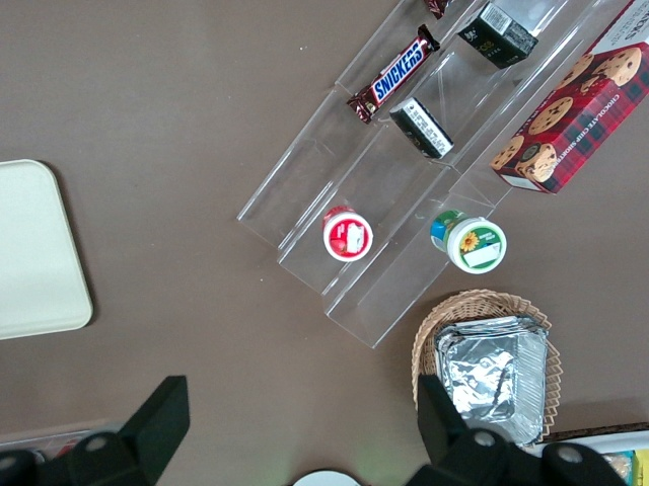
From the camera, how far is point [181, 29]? about 53.4cm
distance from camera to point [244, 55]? about 54.5cm
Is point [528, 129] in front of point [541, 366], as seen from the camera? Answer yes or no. yes
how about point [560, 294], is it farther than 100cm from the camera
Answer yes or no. no
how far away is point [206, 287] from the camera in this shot about 61.7cm
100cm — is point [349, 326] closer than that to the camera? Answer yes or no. yes
